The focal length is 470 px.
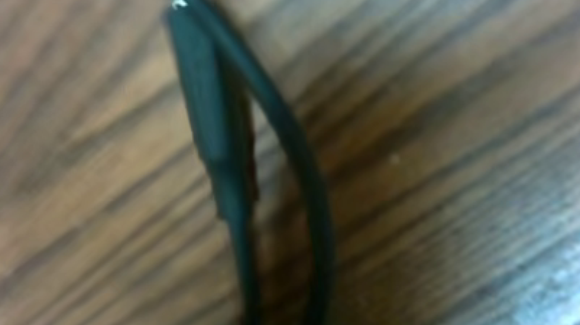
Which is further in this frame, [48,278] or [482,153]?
[48,278]

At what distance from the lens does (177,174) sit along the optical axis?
9.7cm

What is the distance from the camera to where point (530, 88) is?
81mm

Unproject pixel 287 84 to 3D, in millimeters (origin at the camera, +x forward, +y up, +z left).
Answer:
(89, 15, 0)

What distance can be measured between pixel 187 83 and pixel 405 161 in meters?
0.043

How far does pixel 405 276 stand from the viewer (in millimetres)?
91

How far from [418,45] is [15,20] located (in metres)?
0.080

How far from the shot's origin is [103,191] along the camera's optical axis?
0.330 feet

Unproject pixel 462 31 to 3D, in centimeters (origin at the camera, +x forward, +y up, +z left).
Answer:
(8.1, 2.3, -3.0)

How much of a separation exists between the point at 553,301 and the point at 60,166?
104mm

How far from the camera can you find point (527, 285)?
8.7 cm

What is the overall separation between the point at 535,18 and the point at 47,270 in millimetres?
113

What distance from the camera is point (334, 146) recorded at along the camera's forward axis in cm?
8.9

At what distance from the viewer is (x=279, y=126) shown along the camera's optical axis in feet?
0.289

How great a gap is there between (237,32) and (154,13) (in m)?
0.017

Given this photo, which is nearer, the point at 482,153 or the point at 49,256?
the point at 482,153

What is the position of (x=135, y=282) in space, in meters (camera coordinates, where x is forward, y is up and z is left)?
(0.104, -0.027, 0.034)

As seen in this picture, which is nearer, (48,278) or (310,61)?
(310,61)

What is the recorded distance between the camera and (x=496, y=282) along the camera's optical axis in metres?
0.088

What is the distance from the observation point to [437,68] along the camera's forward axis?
3.27 inches
